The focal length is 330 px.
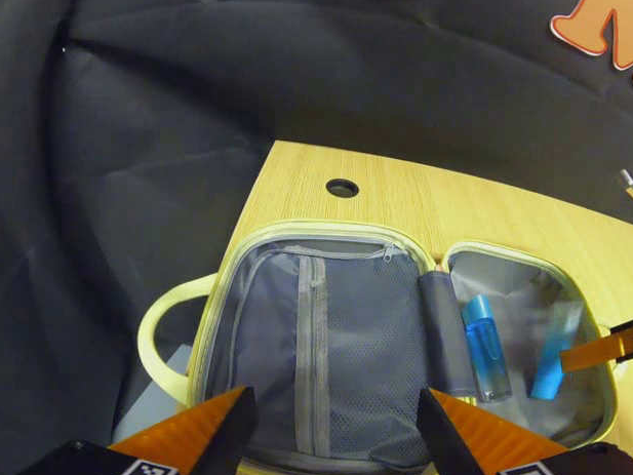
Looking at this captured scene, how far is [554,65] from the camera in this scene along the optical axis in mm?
367

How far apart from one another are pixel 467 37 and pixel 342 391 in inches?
22.18

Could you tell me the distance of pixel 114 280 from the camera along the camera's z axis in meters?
0.693

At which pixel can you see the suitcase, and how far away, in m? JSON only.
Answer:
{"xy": [300, 230], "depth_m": 0.372}

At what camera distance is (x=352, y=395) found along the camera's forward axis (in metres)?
0.255

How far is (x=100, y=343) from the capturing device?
666 mm

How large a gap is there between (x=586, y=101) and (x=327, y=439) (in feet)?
2.314

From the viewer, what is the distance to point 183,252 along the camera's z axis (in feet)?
2.429

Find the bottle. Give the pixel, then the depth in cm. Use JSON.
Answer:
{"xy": [484, 358], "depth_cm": 30.7}

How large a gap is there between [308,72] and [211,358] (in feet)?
1.627

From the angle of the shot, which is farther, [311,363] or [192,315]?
[192,315]

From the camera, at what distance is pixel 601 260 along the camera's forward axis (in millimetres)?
502

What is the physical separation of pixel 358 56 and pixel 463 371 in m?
0.513

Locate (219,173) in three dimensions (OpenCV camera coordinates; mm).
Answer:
(-208, -155, 667)

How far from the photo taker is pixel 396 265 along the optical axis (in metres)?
0.376

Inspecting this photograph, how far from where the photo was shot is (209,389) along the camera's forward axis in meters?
0.226

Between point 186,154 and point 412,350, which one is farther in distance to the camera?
point 186,154

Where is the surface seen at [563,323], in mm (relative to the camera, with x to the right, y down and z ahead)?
(332, 127, 337)
